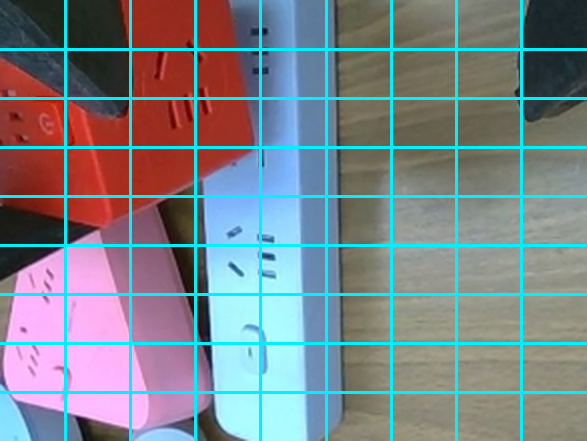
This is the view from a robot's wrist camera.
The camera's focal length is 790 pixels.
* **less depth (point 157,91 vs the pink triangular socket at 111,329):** point 157,91
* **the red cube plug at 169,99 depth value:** 0.22 m
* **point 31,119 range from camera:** 0.21 m
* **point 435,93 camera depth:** 0.25 m
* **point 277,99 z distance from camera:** 0.26 m
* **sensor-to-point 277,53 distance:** 0.25 m
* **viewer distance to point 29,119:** 0.21 m
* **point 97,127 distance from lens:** 0.20 m
